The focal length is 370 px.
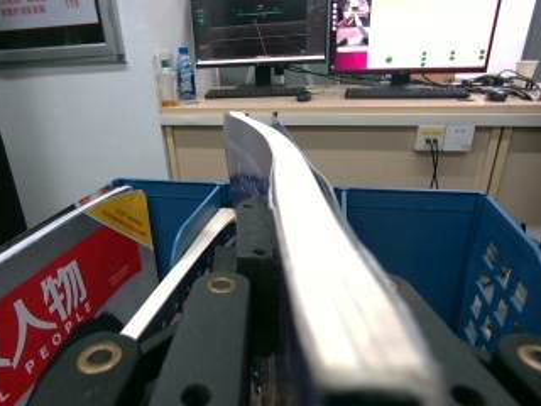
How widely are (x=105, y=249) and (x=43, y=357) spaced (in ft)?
0.25

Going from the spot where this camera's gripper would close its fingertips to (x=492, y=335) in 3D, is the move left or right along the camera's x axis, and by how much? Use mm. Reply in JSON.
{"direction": "right", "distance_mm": 118}

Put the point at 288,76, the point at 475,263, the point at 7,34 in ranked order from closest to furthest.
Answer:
the point at 475,263, the point at 7,34, the point at 288,76

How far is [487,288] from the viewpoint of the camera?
216 mm

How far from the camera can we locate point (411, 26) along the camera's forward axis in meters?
1.45

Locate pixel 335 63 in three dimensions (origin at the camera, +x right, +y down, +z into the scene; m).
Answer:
(0.273, -0.591, 1.570)

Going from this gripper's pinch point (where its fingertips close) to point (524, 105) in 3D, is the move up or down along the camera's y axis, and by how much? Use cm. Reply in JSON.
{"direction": "up", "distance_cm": 31.5}

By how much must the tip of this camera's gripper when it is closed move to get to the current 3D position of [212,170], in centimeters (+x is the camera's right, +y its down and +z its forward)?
(-23.7, -14.0, 134.5)

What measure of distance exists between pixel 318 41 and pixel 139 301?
5.004ft

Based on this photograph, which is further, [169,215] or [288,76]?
[288,76]

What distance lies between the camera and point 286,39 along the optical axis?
158.0 centimetres

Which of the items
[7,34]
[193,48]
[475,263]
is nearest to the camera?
[475,263]

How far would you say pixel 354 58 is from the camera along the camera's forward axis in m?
1.55

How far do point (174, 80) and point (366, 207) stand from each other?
1.33 m

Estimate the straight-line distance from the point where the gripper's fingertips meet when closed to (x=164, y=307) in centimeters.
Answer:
7.4

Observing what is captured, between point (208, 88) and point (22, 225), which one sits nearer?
point (22, 225)

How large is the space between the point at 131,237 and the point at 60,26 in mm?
1421

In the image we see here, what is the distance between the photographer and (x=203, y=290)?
7.1 centimetres

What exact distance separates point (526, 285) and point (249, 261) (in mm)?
154

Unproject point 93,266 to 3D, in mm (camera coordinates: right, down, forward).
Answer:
(-113, 41, 227)

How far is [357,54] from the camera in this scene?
1540mm

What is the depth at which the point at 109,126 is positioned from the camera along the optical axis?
1.43m

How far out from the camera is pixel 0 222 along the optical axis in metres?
1.37

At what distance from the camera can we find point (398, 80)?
5.241 feet

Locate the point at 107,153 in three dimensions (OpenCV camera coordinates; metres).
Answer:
(-0.677, -0.207, 1.477)

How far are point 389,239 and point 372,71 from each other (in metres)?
1.47

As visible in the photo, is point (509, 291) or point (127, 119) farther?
point (127, 119)
